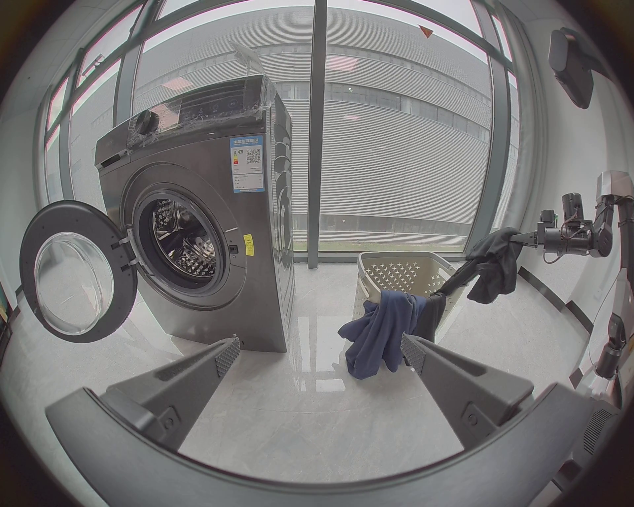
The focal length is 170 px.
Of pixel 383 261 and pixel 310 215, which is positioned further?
pixel 310 215

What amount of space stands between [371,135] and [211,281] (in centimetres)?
117.4

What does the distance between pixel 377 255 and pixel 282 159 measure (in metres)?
0.48

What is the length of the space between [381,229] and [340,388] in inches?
42.42

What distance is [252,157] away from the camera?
29.6 centimetres

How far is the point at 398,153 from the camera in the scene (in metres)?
0.99

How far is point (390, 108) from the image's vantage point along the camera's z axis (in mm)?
845

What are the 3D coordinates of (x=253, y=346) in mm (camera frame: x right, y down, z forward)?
(-247, 364, 594)

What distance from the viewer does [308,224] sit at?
41.18 inches

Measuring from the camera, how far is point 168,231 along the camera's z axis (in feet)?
2.01

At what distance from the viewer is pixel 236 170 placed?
30.6 centimetres

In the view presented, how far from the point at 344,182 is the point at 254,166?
88.9 centimetres

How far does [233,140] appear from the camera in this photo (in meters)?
0.28

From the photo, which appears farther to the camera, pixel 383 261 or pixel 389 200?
pixel 389 200

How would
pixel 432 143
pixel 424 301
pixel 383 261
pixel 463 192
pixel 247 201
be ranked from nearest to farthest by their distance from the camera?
pixel 247 201 → pixel 424 301 → pixel 383 261 → pixel 432 143 → pixel 463 192

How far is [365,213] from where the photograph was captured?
118.8cm

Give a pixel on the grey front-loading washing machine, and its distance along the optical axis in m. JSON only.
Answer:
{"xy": [198, 218], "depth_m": 0.353}

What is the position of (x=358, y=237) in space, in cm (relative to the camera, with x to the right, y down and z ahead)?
(31.8, -12.0, 128.0)
